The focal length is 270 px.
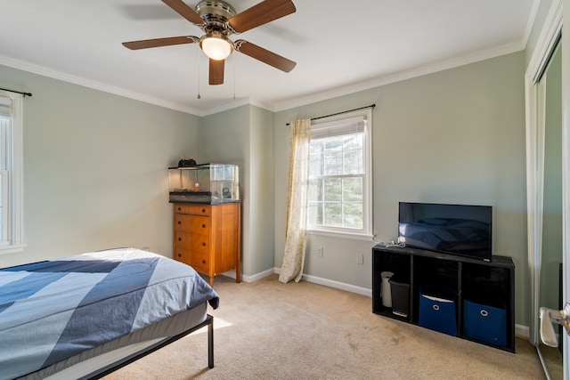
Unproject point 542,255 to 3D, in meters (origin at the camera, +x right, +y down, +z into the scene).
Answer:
(1.89, 0.48, 1.95)

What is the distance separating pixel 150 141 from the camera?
364 cm

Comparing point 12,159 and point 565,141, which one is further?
point 12,159

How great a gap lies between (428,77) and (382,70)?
1.54ft

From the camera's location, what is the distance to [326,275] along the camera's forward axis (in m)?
3.46

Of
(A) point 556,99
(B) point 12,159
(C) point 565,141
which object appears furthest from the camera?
(B) point 12,159

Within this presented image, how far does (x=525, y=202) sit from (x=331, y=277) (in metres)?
2.11

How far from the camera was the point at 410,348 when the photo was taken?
211 centimetres

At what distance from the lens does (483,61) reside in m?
2.45

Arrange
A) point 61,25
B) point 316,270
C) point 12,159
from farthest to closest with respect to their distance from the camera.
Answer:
1. point 316,270
2. point 12,159
3. point 61,25

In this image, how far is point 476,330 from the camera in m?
2.19

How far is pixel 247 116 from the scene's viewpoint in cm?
365

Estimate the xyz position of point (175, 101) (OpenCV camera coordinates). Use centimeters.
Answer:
(-155, -127, 377)

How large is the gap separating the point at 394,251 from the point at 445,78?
1.79 metres

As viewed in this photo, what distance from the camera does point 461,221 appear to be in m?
2.32

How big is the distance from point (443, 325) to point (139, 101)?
4.24m

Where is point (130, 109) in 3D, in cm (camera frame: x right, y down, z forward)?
(-200, -105, 343)

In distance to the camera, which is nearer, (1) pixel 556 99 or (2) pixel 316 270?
(1) pixel 556 99

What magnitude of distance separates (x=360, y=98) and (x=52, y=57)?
10.4 ft

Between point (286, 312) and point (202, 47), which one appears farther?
point (286, 312)

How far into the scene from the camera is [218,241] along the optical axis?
338cm

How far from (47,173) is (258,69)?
2.46 meters

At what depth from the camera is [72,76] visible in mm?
2908
